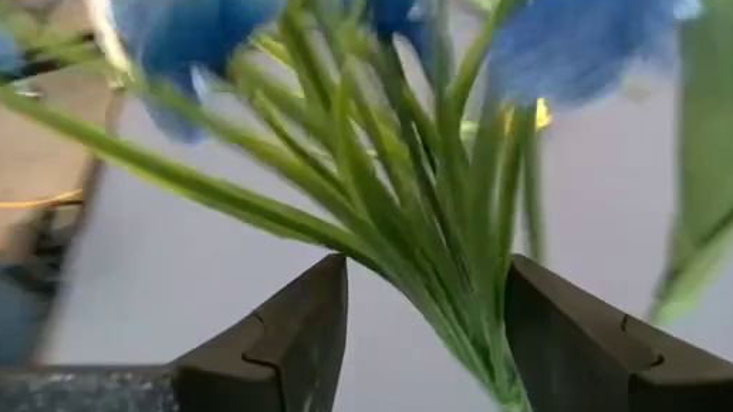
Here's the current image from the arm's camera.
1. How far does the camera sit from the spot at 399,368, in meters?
The spot at 399,368 sits about 0.308m away.
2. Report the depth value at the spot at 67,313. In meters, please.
I'd say 0.402m.
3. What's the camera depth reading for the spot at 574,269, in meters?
Approximately 0.328m.
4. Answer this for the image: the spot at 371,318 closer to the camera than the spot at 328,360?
no
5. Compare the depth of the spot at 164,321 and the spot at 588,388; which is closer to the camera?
The spot at 588,388.
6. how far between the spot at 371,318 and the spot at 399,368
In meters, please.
It comes to 0.043m.
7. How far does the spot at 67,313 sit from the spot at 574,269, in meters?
0.416m
